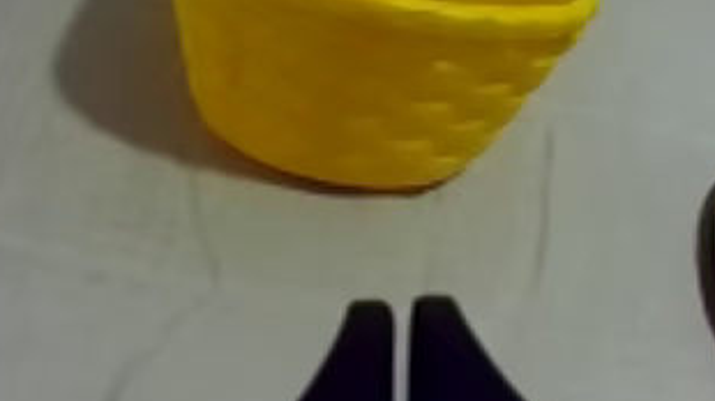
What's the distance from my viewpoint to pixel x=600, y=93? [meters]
0.532 meters from the camera.
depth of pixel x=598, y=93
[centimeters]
Looks like 53.1 centimeters.
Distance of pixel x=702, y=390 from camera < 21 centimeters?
no
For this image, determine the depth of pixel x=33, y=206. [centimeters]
Maybe 36.3 centimeters.
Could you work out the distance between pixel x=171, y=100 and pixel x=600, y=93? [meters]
Straight line: 0.261 meters.
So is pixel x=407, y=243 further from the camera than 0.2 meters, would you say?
yes
